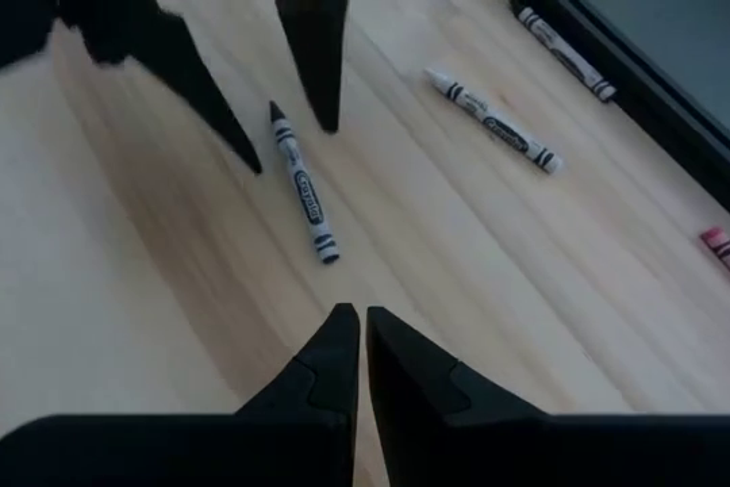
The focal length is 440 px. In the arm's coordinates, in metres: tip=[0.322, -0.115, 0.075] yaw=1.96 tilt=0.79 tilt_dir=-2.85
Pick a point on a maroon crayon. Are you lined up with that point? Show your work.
Maroon crayon: at (719, 242)
Spot straight below the gripper: (329, 373)
Error right in the picture ≈ 0.205 m
Error up in the picture ≈ 0.070 m
Picture right, in the arm's axes = (cos(yaw), sin(yaw)) = (cos(1.96), sin(1.96)) = (-0.379, 0.925)
Picture up, in the arm's axes = (-sin(yaw), cos(yaw)) = (-0.925, -0.379)
Move = error right × picture right + error up × picture up = 0.205 × (-0.379, 0.925) + 0.070 × (-0.925, -0.379) = (-0.142, 0.163) m
New position = tip + move = (0.322, -0.115) + (-0.142, 0.163) = (0.180, 0.048) m
Distance to move = √((-0.142)² + 0.163²) = 0.216 m
Lined up (within 0.02 m)? 0.216 ≥ 0.02, so no
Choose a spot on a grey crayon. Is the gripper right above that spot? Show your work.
Grey crayon: at (317, 218)
Spot straight below the gripper: (329, 373)
Error right in the picture ≈ -0.006 m
Error up in the picture ≈ 0.069 m
Picture right, in the arm's axes = (cos(yaw), sin(yaw)) = (cos(1.96), sin(1.96)) = (-0.379, 0.925)
Picture up, in the arm's axes = (-sin(yaw), cos(yaw)) = (-0.925, -0.379)
Move = error right × picture right + error up × picture up = -0.006 × (-0.379, 0.925) + 0.069 × (-0.925, -0.379) = (-0.062, -0.032) m
New position = tip + move = (0.322, -0.115) + (-0.062, -0.032) = (0.260, -0.147) m
Distance to move = √((-0.062)² + (-0.032)²) = 0.070 m
Lined up (within 0.02 m)? 0.070 ≥ 0.02, so no
